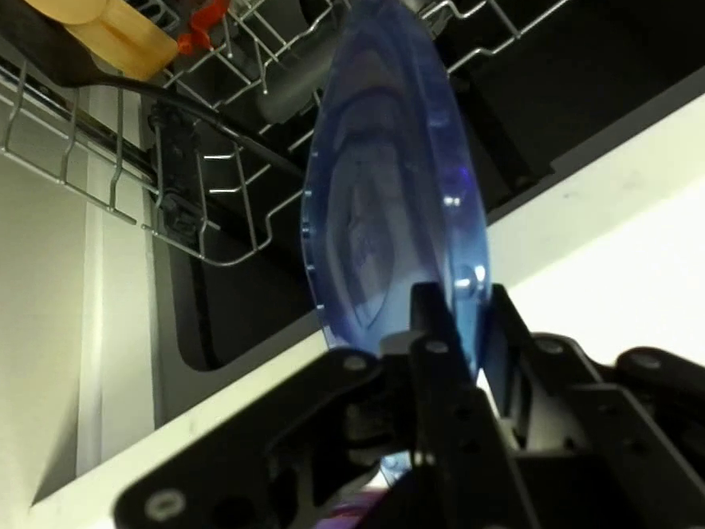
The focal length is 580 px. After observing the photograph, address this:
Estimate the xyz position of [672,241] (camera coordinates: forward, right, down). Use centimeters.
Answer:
(26.1, 14.4, -1.0)

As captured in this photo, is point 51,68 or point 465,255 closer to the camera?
point 465,255

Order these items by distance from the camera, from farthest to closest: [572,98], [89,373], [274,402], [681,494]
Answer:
[89,373]
[572,98]
[274,402]
[681,494]

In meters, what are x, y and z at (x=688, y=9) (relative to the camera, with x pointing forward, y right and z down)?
(0.354, 0.203, -0.154)

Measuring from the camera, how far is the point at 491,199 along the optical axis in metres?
0.36

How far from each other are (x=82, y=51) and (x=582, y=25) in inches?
14.45

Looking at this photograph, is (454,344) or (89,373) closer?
(454,344)

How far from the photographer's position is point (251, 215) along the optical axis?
51.1 cm

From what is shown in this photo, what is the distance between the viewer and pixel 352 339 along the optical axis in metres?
0.25

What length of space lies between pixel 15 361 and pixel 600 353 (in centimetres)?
40.5

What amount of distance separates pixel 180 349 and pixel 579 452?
1.263ft

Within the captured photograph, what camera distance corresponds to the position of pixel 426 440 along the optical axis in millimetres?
92

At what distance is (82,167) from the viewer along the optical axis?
47.2cm

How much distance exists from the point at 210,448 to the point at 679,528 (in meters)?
0.07

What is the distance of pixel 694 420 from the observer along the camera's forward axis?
10.8 centimetres

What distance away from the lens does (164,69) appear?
498 millimetres

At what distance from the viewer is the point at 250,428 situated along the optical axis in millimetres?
100

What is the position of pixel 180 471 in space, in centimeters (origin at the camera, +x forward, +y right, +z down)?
(9.1, -2.7, 3.2)

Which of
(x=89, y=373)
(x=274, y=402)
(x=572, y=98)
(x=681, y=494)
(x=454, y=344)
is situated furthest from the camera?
(x=89, y=373)

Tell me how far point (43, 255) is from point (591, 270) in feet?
1.43

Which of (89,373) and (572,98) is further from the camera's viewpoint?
(89,373)

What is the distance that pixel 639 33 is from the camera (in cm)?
36.4

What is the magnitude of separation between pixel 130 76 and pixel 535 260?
0.38 metres
